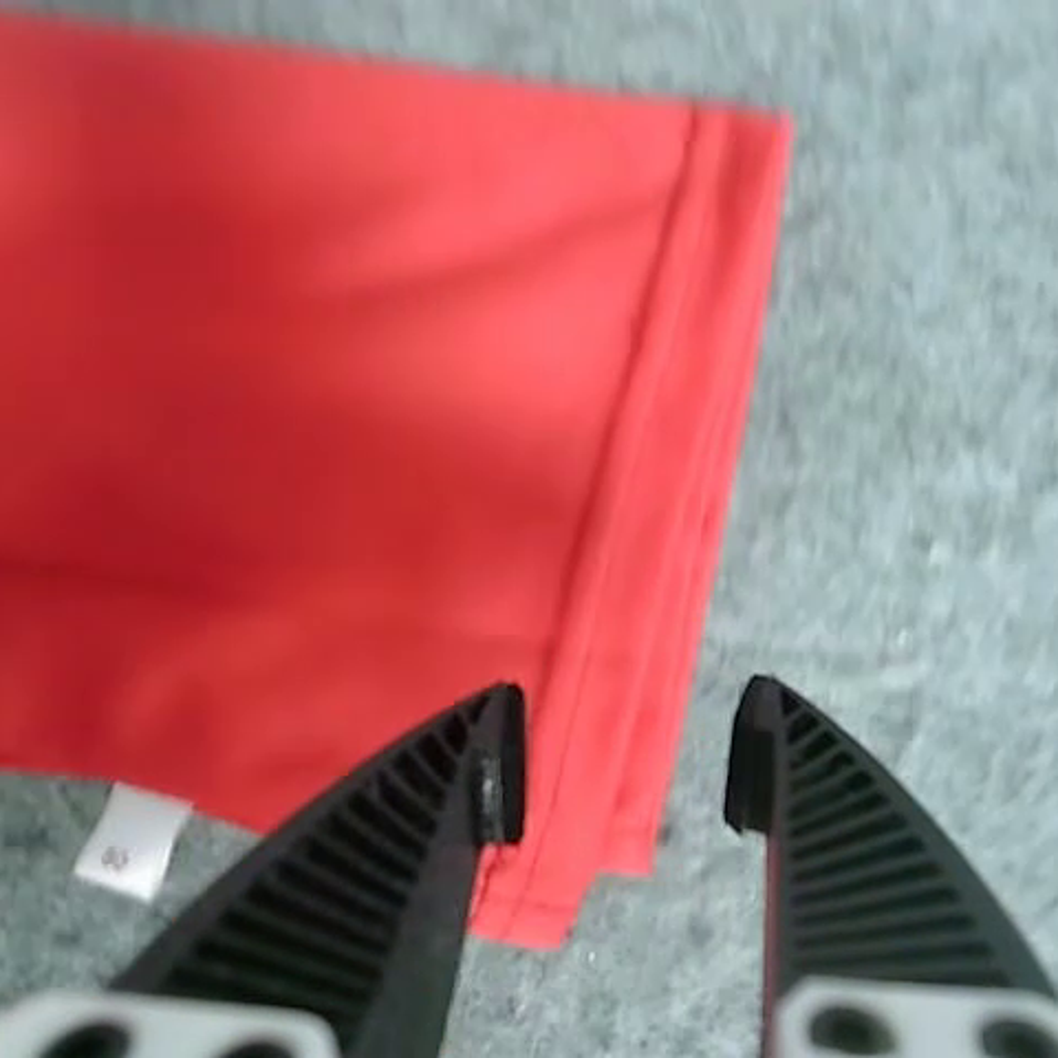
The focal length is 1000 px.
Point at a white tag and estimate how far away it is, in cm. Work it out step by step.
Position in the image: (126, 838)
Edge pixels: (110, 890), (152, 795)
Span in the image = sqrt((152 - 110)^2 + (890 - 795)^2) = 104 px
Actual span: about 1.9 cm
Distance from the camera = focal length * actual span / span in the image = 1000 * 1.9 / 104 = 18.3 cm
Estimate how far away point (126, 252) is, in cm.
18.6
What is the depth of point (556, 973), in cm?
18.8
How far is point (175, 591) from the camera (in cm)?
17.9
